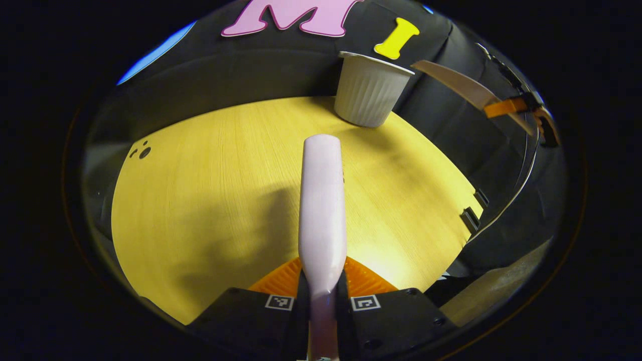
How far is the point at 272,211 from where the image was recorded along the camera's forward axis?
24.7 cm

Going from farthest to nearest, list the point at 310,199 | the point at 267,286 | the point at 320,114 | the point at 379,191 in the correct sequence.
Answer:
the point at 320,114 > the point at 379,191 > the point at 310,199 > the point at 267,286

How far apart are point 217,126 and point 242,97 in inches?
5.70

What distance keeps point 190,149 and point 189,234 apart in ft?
0.77

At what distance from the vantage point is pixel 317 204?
13.0 cm

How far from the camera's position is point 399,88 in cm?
31.5

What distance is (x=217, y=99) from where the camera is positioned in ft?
1.14

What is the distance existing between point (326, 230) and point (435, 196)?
1.201 feet

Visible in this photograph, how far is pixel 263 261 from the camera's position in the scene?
0.20 metres

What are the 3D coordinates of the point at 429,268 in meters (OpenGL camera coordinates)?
(0.215, -0.193, -0.220)

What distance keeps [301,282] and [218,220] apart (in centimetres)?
19.2

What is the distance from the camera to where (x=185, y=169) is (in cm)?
25.2

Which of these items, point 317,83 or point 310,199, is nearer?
point 310,199

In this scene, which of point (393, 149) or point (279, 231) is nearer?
point (279, 231)

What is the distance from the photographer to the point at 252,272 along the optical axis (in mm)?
183

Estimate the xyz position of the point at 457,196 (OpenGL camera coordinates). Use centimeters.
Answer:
(41.7, -4.7, -35.6)

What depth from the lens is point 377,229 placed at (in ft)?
0.85

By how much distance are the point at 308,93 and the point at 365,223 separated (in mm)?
511

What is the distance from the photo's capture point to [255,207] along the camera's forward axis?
0.24 m

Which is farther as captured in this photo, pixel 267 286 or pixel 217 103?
pixel 217 103

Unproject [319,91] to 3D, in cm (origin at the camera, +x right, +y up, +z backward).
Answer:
(-0.6, 37.8, -49.2)

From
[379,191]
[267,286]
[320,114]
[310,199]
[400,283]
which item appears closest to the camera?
[267,286]

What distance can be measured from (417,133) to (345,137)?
1.148 ft
